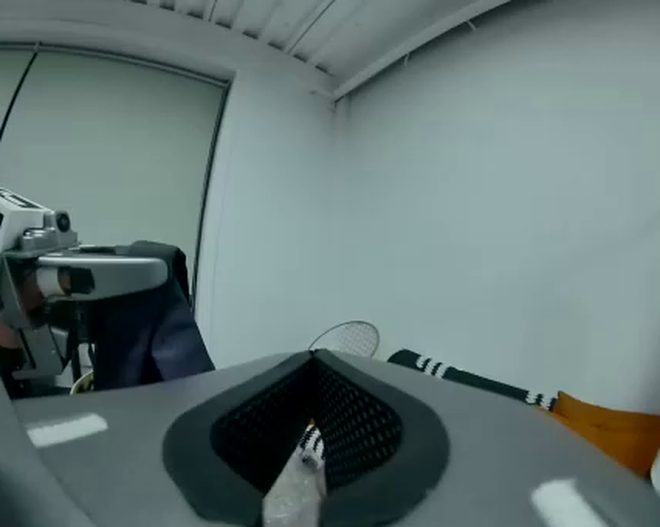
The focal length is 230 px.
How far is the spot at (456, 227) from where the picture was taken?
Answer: Estimated at 125.9 centimetres.
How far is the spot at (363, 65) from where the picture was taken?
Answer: Estimated at 156.5 centimetres.
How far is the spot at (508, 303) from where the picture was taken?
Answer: Estimated at 101.4 centimetres.
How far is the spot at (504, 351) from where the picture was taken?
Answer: Estimated at 100.3 centimetres.
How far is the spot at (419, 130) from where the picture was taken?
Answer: Estimated at 144.3 centimetres.
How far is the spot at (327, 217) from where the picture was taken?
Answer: Estimated at 210.4 centimetres.
